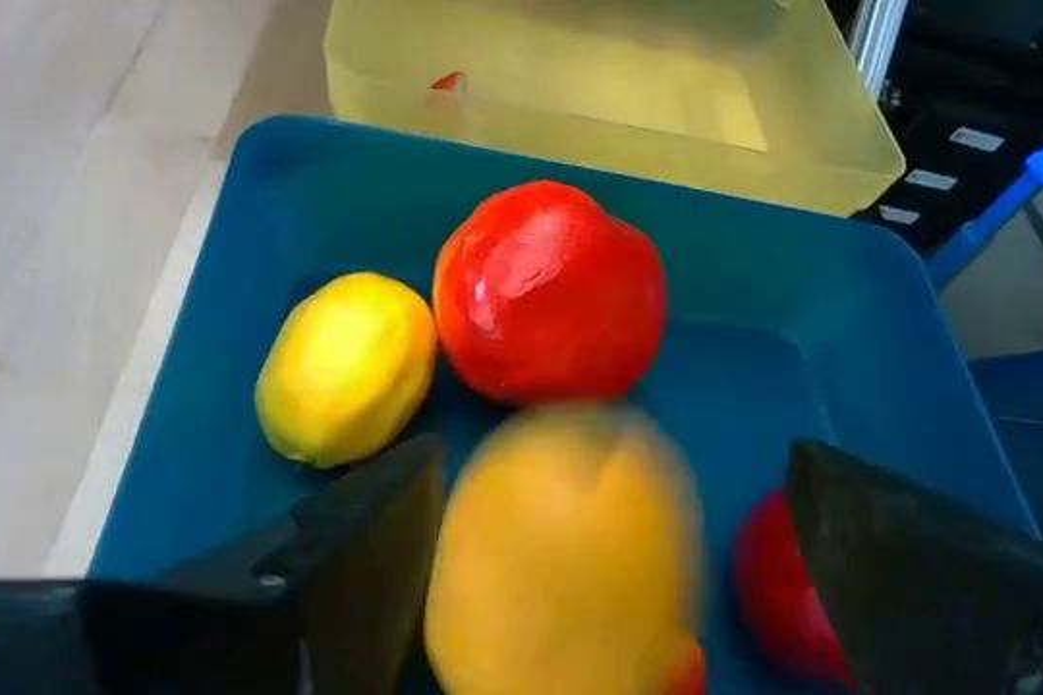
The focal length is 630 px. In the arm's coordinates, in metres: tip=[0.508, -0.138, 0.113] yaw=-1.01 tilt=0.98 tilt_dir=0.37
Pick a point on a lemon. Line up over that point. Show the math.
Lemon: at (344, 383)
Spot straight below the gripper: (523, 554)
Error right in the image ≈ -0.050 m
Error up in the image ≈ 0.049 m
Image right, in the arm's axes = (cos(yaw), sin(yaw)) = (cos(-1.01), sin(-1.01)) = (0.532, -0.847)
Image up, in the arm's axes = (-sin(yaw), cos(yaw)) = (0.847, 0.532)
Move = error right × image right + error up × image up = -0.050 × (0.532, -0.847) + 0.049 × (0.847, 0.532) = (0.015, 0.068) m
Goal = tip + move = (0.508, -0.138) + (0.015, 0.068) = (0.523, -0.070) m
Distance to move = √(0.015² + 0.068²) = 0.070 m
Lined up before moving (within 0.02 m)? 0.070 ≥ 0.02, so no
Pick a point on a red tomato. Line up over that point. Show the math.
Red tomato: at (549, 288)
Spot straight below the gripper: (523, 554)
Error right in the image ≈ 0.006 m
Error up in the image ≈ 0.081 m
Image right, in the arm's axes = (cos(yaw), sin(yaw)) = (cos(-1.01), sin(-1.01)) = (0.532, -0.847)
Image up, in the arm's axes = (-sin(yaw), cos(yaw)) = (0.847, 0.532)
Move = error right × image right + error up × image up = 0.006 × (0.532, -0.847) + 0.081 × (0.847, 0.532) = (0.072, 0.038) m
Goal = tip + move = (0.508, -0.138) + (0.072, 0.038) = (0.580, -0.100) m
Distance to move = √(0.072² + 0.038²) = 0.081 m
Lined up before moving (within 0.02 m)? 0.081 ≥ 0.02, so no
